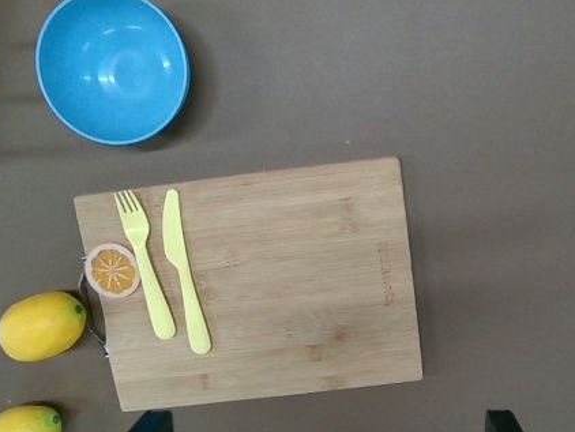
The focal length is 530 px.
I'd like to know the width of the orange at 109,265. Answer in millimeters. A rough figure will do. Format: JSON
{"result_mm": 53}

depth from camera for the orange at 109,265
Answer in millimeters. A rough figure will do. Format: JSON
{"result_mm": 537}

